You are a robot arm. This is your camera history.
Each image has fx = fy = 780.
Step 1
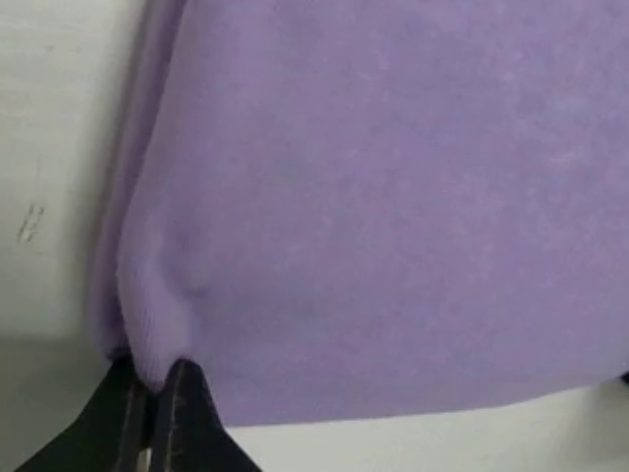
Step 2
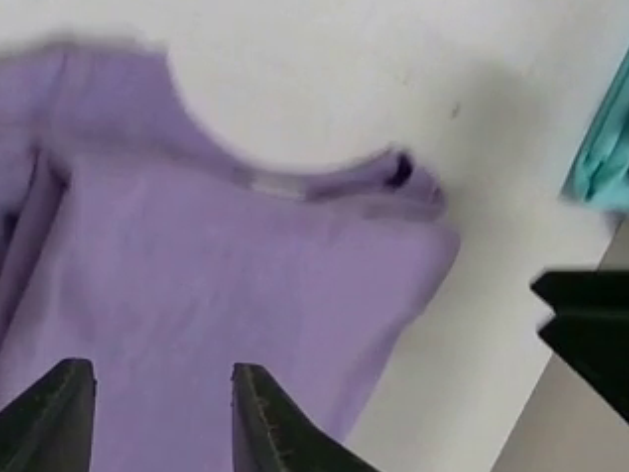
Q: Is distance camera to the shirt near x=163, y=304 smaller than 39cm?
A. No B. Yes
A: B.
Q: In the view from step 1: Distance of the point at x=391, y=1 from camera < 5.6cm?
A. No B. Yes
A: A.
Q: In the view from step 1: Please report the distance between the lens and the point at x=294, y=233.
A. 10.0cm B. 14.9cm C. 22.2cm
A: B.
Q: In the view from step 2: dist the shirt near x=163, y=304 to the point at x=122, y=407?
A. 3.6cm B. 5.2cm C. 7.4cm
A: B.
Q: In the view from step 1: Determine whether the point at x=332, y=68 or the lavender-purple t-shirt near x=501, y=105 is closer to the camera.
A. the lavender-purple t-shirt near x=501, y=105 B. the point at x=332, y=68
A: B.
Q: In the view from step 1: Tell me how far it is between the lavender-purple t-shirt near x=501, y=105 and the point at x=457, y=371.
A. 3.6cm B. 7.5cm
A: B.
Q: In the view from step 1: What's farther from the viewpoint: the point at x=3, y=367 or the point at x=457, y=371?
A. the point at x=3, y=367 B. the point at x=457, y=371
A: B.
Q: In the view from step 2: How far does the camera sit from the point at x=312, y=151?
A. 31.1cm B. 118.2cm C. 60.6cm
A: A.
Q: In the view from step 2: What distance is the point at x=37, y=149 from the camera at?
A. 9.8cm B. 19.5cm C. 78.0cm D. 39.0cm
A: B.
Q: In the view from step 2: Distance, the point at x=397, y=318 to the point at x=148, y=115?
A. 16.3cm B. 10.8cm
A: A.
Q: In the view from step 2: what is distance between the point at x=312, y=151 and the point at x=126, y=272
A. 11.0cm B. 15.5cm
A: A.
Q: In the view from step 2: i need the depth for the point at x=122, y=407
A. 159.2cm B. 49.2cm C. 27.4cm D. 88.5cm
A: C.
